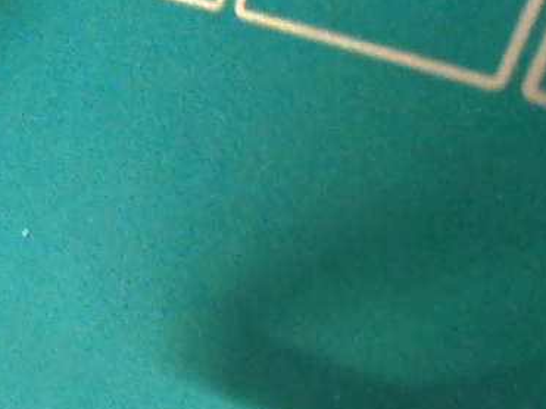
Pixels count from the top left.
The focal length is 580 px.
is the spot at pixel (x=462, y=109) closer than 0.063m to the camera No
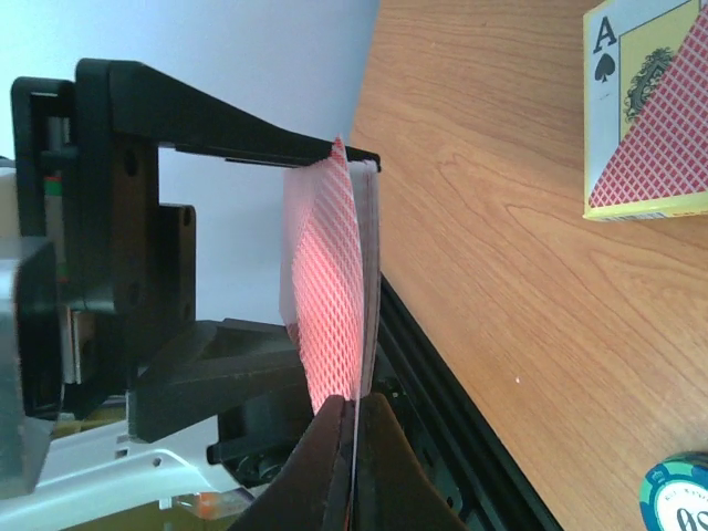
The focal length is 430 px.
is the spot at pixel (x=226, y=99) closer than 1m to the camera Yes
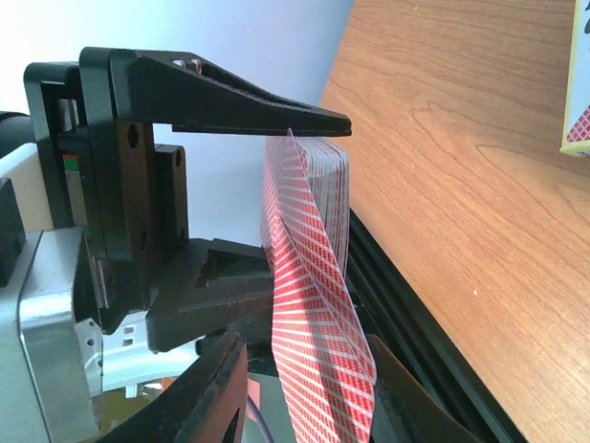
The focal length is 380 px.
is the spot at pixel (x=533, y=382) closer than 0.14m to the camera No
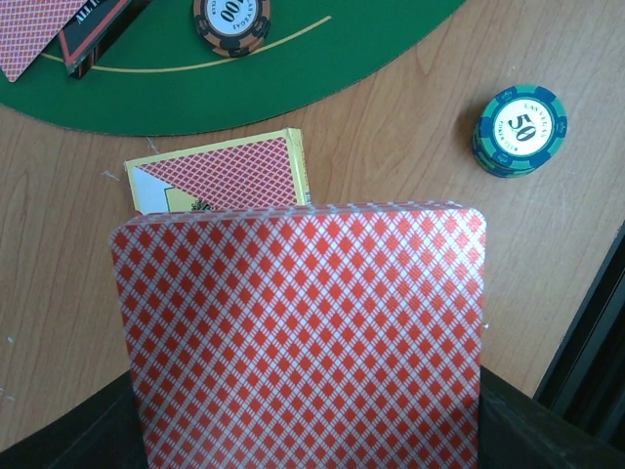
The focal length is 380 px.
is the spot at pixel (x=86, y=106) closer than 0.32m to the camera Yes
